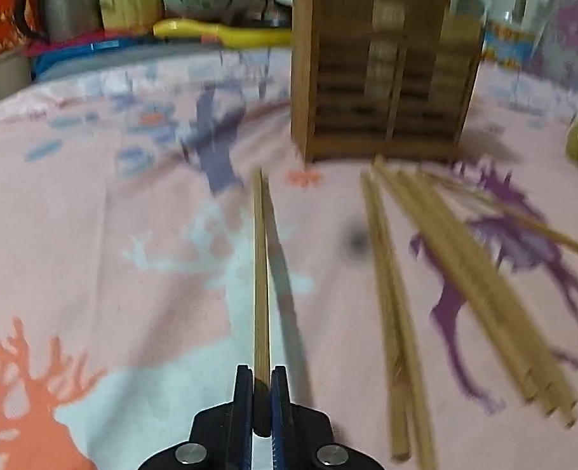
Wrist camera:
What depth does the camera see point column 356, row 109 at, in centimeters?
28.9
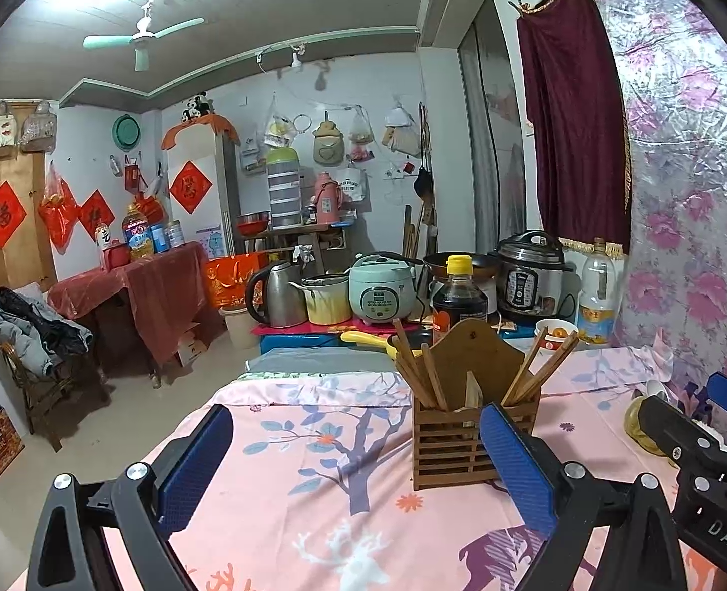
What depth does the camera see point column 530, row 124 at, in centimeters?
98.1
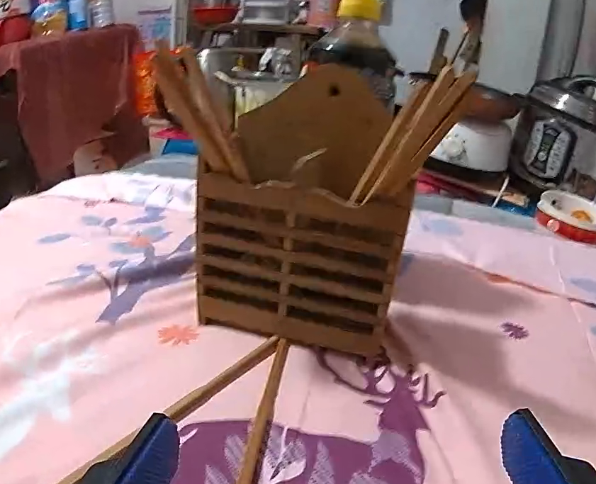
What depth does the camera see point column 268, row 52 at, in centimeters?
194.7
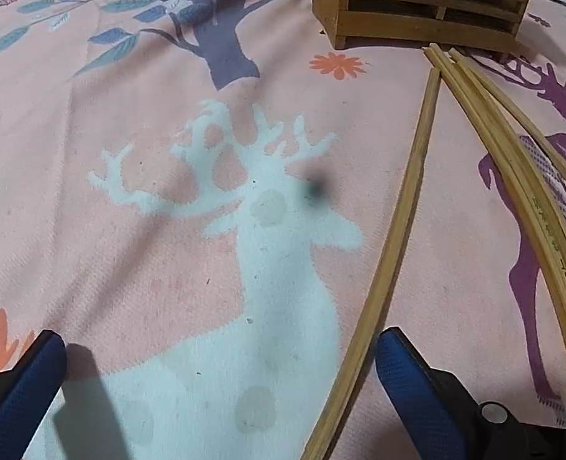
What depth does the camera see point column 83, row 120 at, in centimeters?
16.0
